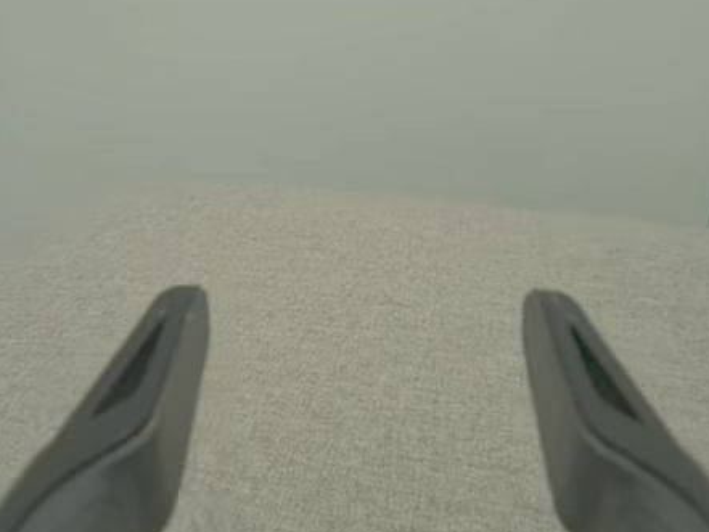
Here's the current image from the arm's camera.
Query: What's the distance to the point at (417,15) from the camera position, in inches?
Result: ~28.4 inches
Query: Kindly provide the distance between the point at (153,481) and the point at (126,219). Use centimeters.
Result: ~40.8 centimeters
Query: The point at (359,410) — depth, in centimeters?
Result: ~30.9 centimeters
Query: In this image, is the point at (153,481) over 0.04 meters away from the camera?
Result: Yes
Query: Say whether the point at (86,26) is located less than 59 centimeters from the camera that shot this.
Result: No
